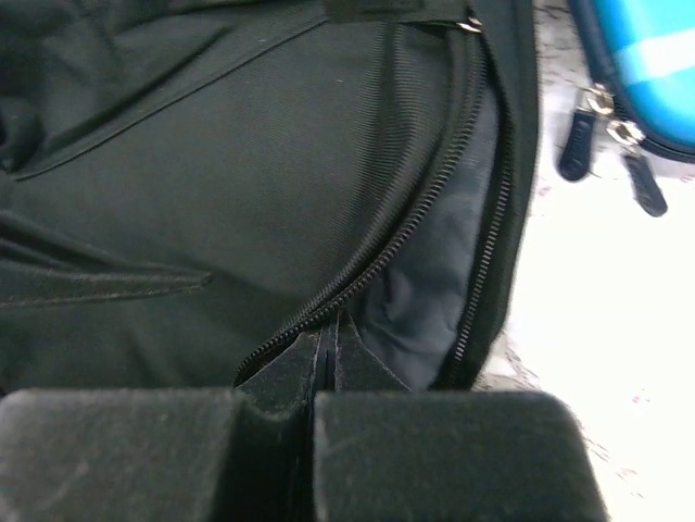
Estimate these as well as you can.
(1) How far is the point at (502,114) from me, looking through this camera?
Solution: approx. 14.2 cm
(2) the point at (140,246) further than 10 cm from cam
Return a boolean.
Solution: true
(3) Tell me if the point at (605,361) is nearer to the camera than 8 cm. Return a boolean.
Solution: false
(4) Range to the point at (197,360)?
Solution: approx. 21.5 cm
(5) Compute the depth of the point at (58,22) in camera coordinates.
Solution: approx. 18.6 cm
